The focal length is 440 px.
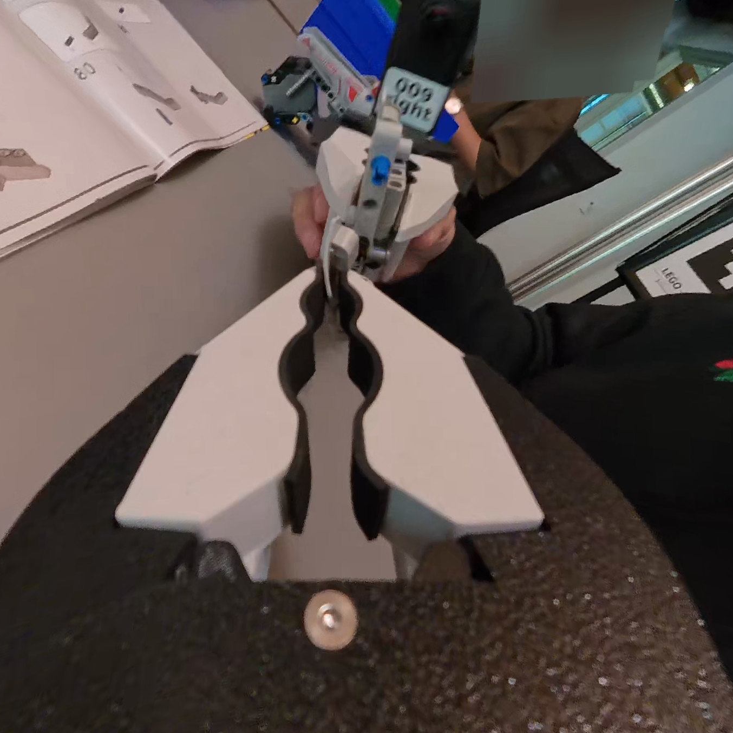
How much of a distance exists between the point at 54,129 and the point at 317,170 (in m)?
0.118

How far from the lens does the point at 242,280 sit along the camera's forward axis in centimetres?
24.7

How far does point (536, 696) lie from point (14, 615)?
0.199 feet

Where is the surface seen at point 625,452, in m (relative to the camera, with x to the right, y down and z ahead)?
(0.172, 0.054, 0.320)

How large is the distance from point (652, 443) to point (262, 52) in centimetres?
52.4

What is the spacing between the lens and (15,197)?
0.501 feet

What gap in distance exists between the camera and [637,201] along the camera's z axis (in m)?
3.603

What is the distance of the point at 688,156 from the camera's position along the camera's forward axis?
3.367 meters

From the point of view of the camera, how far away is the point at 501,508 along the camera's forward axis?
2.79 inches

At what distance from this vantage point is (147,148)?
0.716ft

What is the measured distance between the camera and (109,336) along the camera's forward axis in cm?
16.7

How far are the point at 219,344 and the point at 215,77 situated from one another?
348mm

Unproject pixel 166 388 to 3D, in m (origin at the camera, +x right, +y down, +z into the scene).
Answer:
(-0.041, 0.004, 0.086)

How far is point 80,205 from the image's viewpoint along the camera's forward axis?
171 mm

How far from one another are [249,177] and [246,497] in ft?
0.972

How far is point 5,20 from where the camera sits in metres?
0.176

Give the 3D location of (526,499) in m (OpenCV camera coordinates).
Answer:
(0.024, 0.020, 0.072)
